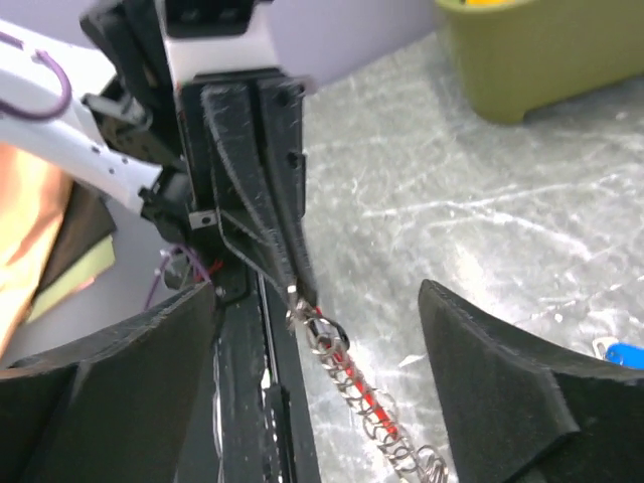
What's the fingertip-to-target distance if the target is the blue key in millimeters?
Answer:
Approximately 308 mm
